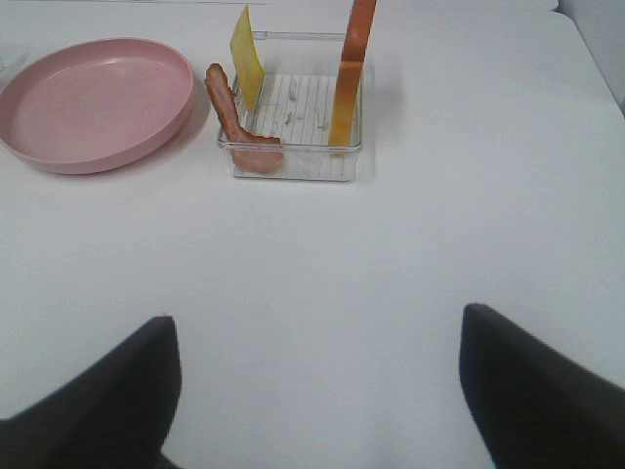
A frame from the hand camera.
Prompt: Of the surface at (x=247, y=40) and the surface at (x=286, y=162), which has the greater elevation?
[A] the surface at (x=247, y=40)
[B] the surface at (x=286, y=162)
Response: [A]

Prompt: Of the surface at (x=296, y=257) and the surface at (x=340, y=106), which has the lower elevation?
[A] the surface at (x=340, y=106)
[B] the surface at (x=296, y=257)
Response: [B]

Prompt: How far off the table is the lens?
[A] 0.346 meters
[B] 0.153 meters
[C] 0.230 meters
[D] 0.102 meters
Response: [A]

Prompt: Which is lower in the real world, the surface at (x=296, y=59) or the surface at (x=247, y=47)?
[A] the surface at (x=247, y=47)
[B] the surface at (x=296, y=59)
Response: [B]

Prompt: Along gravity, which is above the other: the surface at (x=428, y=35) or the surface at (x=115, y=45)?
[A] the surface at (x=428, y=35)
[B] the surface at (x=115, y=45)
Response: [B]

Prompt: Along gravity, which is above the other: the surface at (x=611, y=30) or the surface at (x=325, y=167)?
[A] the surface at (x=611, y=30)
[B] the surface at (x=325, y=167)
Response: [A]

